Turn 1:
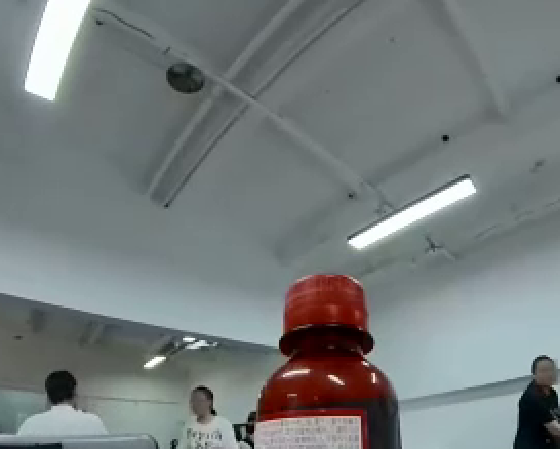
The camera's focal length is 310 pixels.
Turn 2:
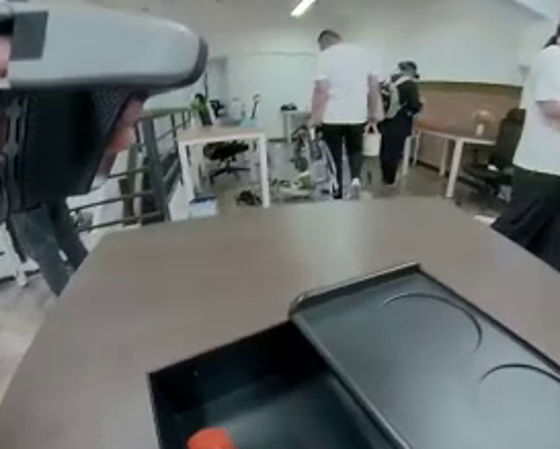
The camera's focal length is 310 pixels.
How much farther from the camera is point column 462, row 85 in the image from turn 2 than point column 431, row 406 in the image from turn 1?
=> 1.15 meters
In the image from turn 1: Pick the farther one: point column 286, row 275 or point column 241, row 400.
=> Point column 241, row 400
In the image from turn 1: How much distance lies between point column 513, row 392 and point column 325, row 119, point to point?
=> 3.41 meters
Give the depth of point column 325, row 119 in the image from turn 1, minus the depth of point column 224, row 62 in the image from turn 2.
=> -4.14 meters
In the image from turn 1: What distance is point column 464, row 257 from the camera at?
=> 3.56 meters
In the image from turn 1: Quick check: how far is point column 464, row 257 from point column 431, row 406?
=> 1.98 meters
